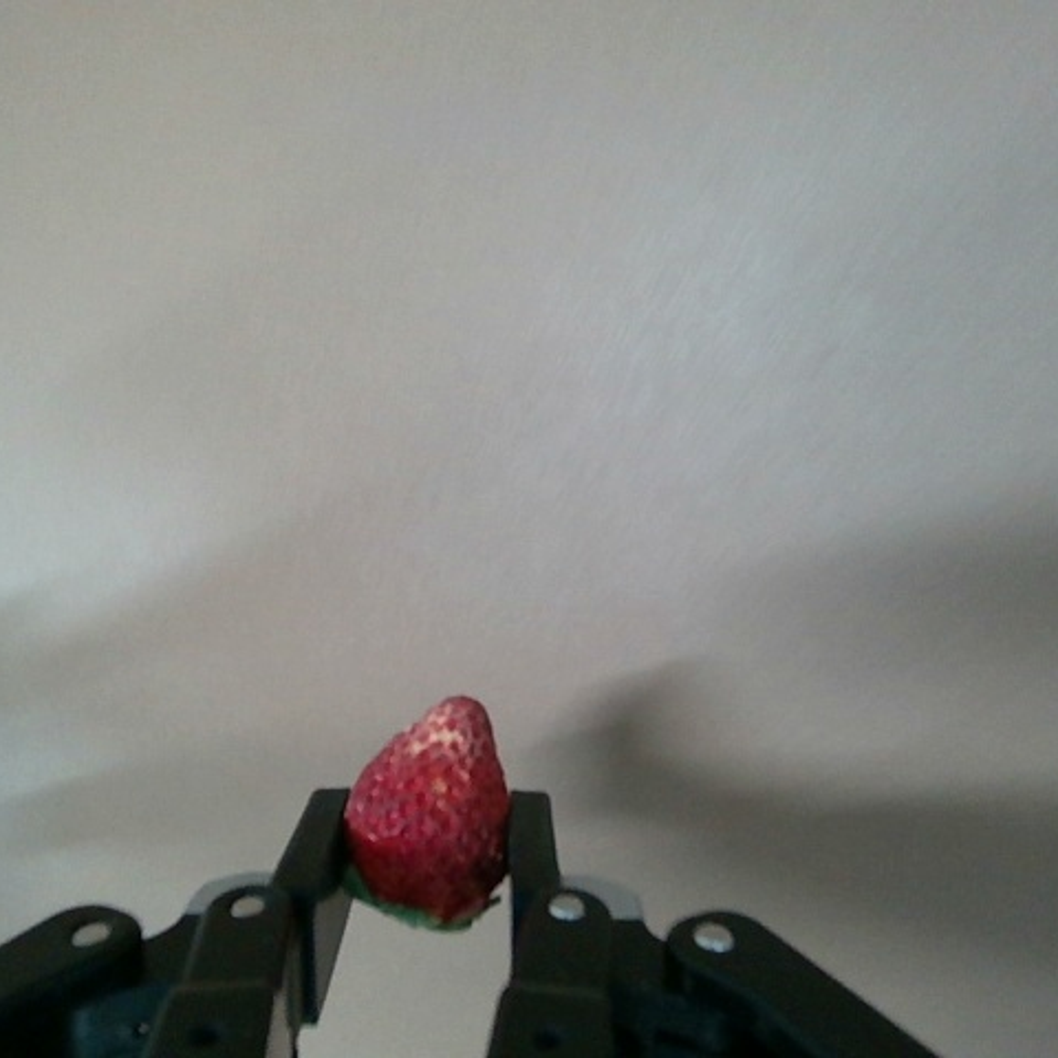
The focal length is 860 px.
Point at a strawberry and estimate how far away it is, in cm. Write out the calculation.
Position in the image: (428, 805)
Edges: (426, 713), (426, 924)
Size in pixels = 924 - 713 = 211 px
True size ≈ 3.5 cm
Depth = focal length · true size / size in pixels = 860 · 3.5 / 211 = 14.3 cm
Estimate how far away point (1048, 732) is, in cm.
15.6
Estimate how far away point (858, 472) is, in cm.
16.7
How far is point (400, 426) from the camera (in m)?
0.216
